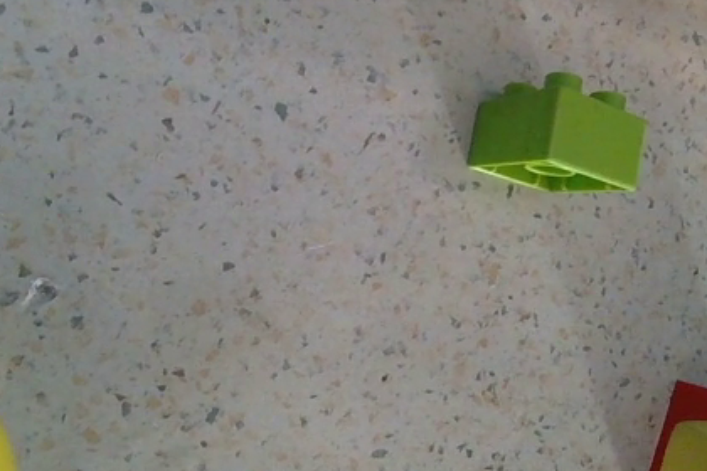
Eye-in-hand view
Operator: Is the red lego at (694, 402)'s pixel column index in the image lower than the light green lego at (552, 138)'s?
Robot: no
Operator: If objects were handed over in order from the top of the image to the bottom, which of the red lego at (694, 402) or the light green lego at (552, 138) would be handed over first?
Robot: the light green lego
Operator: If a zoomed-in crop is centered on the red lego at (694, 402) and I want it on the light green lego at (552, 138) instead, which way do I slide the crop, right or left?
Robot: left
